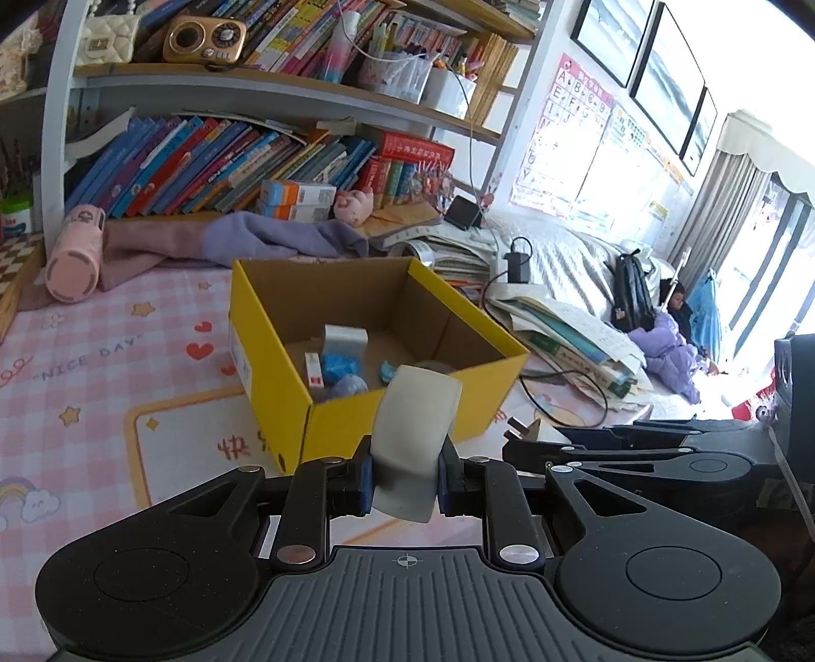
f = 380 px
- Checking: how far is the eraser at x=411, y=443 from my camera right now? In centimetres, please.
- 11.4cm.
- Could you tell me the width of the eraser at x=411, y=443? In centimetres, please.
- Close to 2.2cm.
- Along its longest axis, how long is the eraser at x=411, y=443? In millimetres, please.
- Estimated 52mm.
